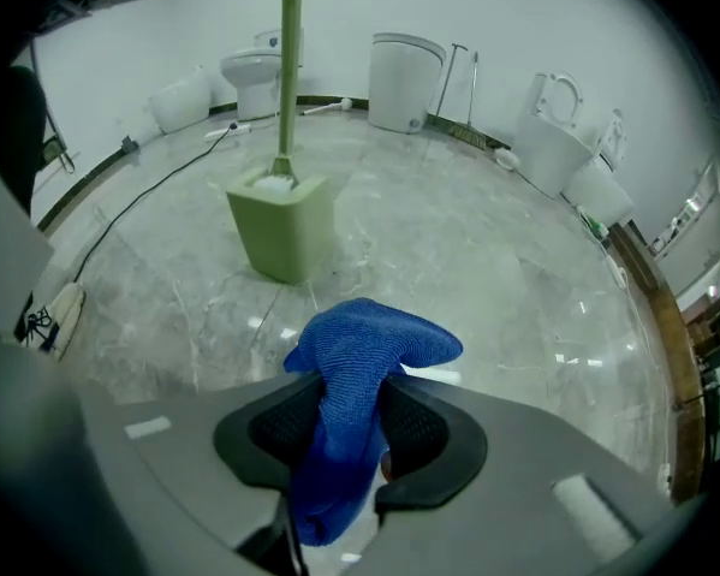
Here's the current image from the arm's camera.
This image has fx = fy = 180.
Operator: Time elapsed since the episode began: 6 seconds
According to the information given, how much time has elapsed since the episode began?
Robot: 6 seconds
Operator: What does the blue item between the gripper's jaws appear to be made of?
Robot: It appears to be made of a ribbed, textured fabric.
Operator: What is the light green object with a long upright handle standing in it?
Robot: A toilet brush holder
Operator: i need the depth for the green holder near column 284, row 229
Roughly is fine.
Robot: 6 inches
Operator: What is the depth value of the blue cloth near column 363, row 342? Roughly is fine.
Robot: 4 inches
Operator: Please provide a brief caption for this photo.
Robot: Gripper holding cloth in a toilet-filled room
